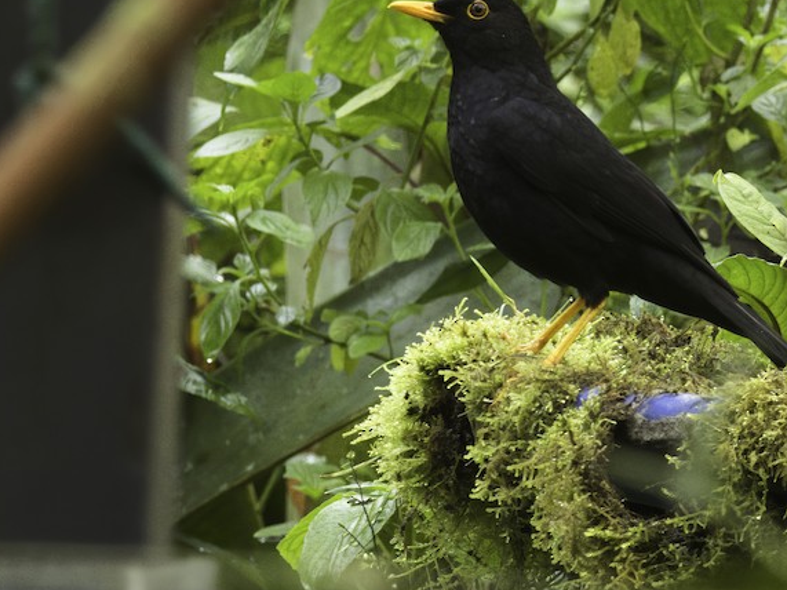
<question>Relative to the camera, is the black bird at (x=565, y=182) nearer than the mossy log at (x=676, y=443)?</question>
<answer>no</answer>
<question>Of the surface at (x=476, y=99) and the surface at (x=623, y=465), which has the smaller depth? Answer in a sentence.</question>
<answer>The surface at (x=623, y=465) is closest.</answer>
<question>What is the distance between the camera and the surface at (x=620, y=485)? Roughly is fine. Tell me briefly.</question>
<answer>About 1.1 m from the camera.</answer>
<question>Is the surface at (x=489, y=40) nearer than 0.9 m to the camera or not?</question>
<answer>no</answer>
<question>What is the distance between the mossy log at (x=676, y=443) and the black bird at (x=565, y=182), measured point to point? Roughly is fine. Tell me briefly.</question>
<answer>roughly 0.3 m</answer>
